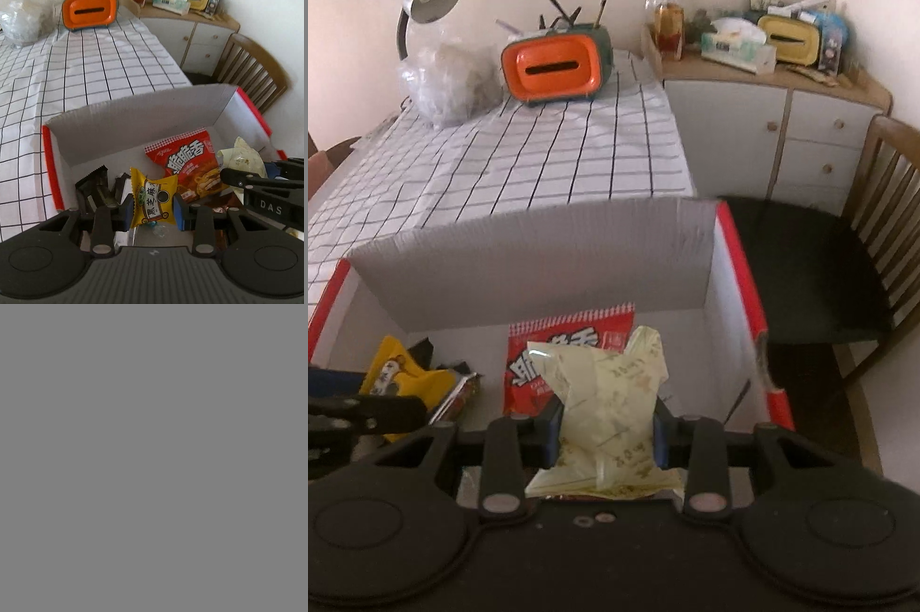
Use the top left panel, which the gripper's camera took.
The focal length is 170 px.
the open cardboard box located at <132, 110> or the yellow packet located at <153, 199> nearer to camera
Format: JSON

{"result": "yellow packet"}

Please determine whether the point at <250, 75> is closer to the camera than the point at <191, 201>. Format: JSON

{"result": false}

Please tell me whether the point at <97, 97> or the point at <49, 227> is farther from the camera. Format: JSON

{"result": "point at <97, 97>"}

